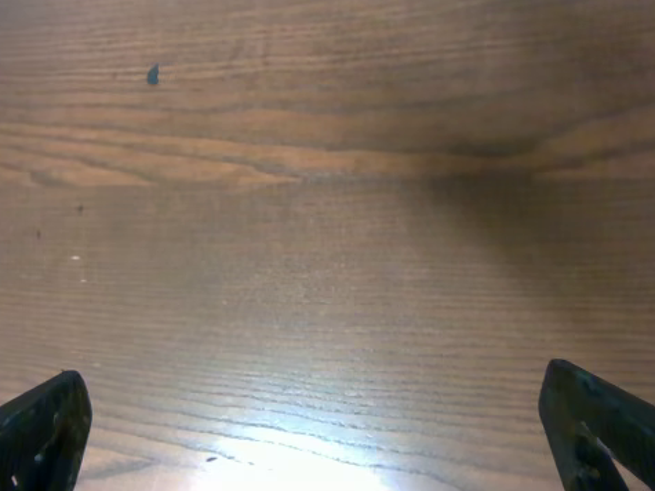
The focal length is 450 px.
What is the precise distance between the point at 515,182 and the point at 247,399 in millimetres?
206

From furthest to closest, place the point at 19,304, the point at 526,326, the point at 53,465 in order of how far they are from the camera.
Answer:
1. the point at 19,304
2. the point at 526,326
3. the point at 53,465

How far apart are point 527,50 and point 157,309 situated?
0.285 m

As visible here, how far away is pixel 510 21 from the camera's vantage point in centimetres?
28.2

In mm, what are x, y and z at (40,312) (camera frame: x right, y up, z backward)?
(-203, -47, -305)

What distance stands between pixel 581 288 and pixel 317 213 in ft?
0.511

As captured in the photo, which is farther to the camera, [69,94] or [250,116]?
[69,94]

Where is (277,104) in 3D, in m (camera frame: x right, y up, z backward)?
(-0.034, 0.095, -0.299)

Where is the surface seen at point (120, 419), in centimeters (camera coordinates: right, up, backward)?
(-13.4, -11.3, -28.4)

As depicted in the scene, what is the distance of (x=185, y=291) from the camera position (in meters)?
0.290

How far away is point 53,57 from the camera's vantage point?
33.8 cm

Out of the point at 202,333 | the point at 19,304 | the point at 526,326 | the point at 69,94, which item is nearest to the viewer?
the point at 526,326

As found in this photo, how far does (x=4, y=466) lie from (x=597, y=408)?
9.9cm

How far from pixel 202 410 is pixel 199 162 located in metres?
0.162

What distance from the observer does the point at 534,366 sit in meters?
0.250

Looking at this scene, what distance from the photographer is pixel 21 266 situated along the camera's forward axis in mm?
313

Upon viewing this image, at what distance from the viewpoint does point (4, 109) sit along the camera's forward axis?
1.109 ft

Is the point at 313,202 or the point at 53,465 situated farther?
the point at 313,202

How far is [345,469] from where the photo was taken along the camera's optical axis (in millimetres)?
257

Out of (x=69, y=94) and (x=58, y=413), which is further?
(x=69, y=94)

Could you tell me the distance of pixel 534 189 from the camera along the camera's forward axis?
26.4 cm

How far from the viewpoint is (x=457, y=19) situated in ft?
0.944

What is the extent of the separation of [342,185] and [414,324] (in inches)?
3.76
